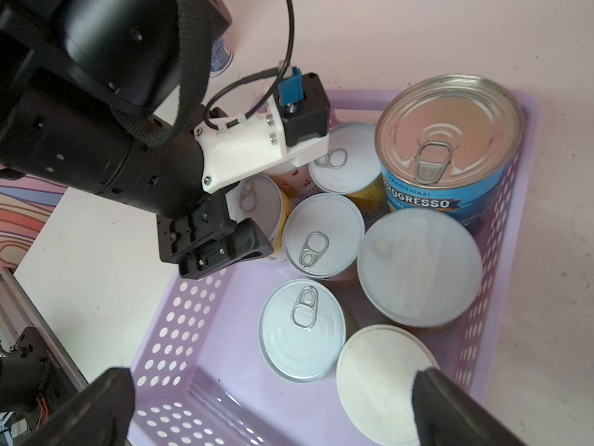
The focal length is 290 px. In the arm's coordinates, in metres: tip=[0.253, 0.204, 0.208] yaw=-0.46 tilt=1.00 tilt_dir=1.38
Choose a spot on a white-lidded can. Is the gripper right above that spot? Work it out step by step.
White-lidded can: pixel (385, 384)
Spot straight below the gripper: (350, 385)
Error right in the image ≈ 0.022 m
Error up in the image ≈ 0.001 m
Image right, in the arm's axes = (cos(yaw), sin(yaw)) = (cos(-0.46), sin(-0.46)) = (0.896, -0.444)
Image up, in the arm's axes = (-sin(yaw), cos(yaw)) = (0.444, 0.896)
Move = error right × image right + error up × image up = 0.022 × (0.896, -0.444) + 0.001 × (0.444, 0.896) = (0.020, -0.009) m
Target = tip + move = (0.253, 0.204) + (0.020, -0.009) = (0.273, 0.195) m
Length of the move = √(0.020² + (-0.009)²) = 0.022 m
Lined up (within 0.02 m)? 0.022 ≥ 0.02, so no
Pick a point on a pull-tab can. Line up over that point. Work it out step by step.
Pull-tab can: pixel (301, 329)
Spot straight below the gripper: (350, 385)
Error right in the image ≈ -0.039 m
Error up in the image ≈ 0.039 m
Image right, in the arm's axes = (cos(yaw), sin(yaw)) = (cos(-0.46), sin(-0.46)) = (0.896, -0.444)
Image up, in the arm's axes = (-sin(yaw), cos(yaw)) = (0.444, 0.896)
Move = error right × image right + error up × image up = -0.039 × (0.896, -0.444) + 0.039 × (0.444, 0.896) = (-0.018, 0.052) m
Target = tip + move = (0.253, 0.204) + (-0.018, 0.052) = (0.235, 0.256) m
Length of the move = √((-0.018)² + 0.052²) = 0.055 m
Lined up to begin with (within 0.02 m)? 0.055 ≥ 0.02, so no
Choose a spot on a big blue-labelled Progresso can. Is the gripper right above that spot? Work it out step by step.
Big blue-labelled Progresso can: pixel (447, 141)
Spot straight below the gripper: (350, 385)
Error right in the image ≈ 0.088 m
Error up in the image ≈ 0.137 m
Image right, in the arm's axes = (cos(yaw), sin(yaw)) = (cos(-0.46), sin(-0.46)) = (0.896, -0.444)
Image up, in the arm's axes = (-sin(yaw), cos(yaw)) = (0.444, 0.896)
Move = error right × image right + error up × image up = 0.088 × (0.896, -0.444) + 0.137 × (0.444, 0.896) = (0.140, 0.084) m
Target = tip + move = (0.253, 0.204) + (0.140, 0.084) = (0.393, 0.288) m
Length of the move = √(0.140² + 0.084²) = 0.163 m
Lined up (within 0.02 m)? 0.163 ≥ 0.02, so no
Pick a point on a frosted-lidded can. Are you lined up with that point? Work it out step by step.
Frosted-lidded can: pixel (420, 267)
Spot straight below the gripper: (350, 385)
Error right in the image ≈ 0.057 m
Error up in the image ≈ 0.066 m
Image right, in the arm's axes = (cos(yaw), sin(yaw)) = (cos(-0.46), sin(-0.46)) = (0.896, -0.444)
Image up, in the arm's axes = (-sin(yaw), cos(yaw)) = (0.444, 0.896)
Move = error right × image right + error up × image up = 0.057 × (0.896, -0.444) + 0.066 × (0.444, 0.896) = (0.080, 0.034) m
Target = tip + move = (0.253, 0.204) + (0.080, 0.034) = (0.333, 0.238) m
Length of the move = √(0.080² + 0.034²) = 0.087 m
Lined up (within 0.02 m)? 0.087 ≥ 0.02, so no
